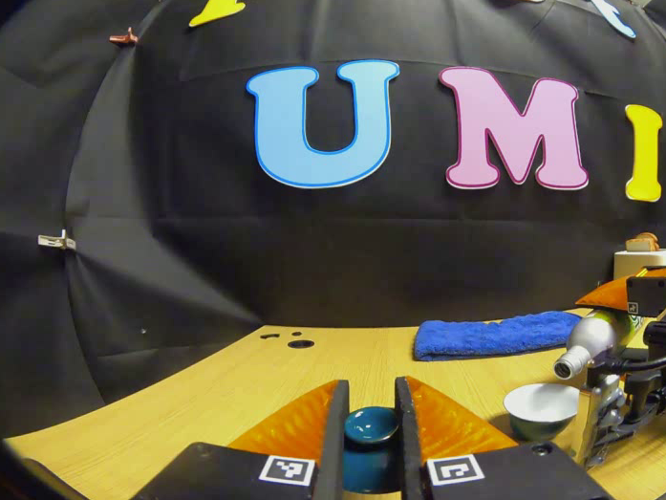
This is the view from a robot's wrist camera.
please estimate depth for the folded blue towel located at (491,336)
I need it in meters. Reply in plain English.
The estimated depth of the folded blue towel located at (491,336) from the camera is 0.50 meters.
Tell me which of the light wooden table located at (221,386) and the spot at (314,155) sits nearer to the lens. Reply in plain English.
From the camera's viewpoint, the closer of the light wooden table located at (221,386) and the spot at (314,155) is the light wooden table located at (221,386).
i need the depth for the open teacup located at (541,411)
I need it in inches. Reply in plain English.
Looking through the camera, the open teacup located at (541,411) is about 8 inches away.
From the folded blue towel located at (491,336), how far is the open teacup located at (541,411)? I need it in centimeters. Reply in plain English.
In the real scene, the folded blue towel located at (491,336) and the open teacup located at (541,411) are separated by 33 centimeters, point to point.
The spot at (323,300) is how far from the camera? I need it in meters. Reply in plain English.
The z-distance from the camera to the spot at (323,300) is 0.70 meters.
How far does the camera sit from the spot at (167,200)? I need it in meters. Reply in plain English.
The camera is separated from the spot at (167,200) by 0.64 meters.
